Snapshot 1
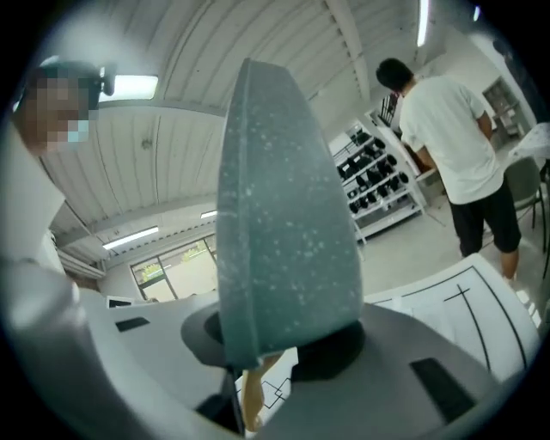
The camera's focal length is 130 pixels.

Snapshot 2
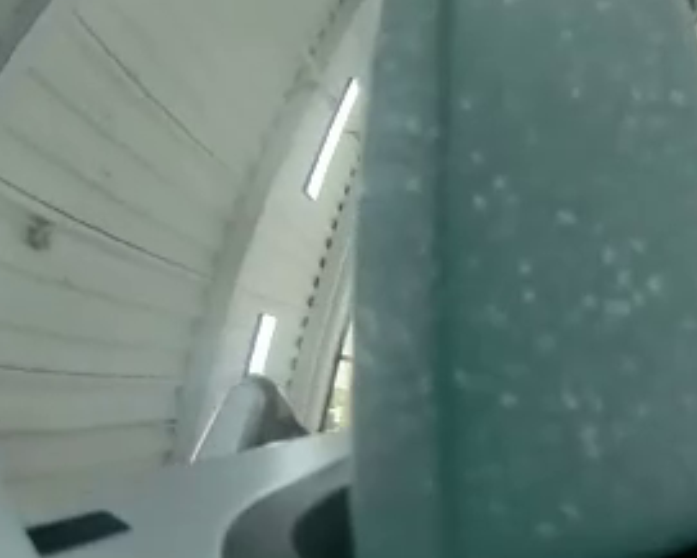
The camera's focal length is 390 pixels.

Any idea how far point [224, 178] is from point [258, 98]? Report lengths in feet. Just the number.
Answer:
2.1
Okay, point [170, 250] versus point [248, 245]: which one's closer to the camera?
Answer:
point [170, 250]
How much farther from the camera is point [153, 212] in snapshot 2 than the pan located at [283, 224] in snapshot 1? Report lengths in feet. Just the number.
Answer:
7.6
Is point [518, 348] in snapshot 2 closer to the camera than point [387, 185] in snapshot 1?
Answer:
Yes
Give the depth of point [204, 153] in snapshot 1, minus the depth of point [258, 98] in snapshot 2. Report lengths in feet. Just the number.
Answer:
-3.5
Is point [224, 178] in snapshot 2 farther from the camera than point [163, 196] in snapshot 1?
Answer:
Yes
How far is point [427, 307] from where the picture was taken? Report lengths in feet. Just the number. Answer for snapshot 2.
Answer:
0.2
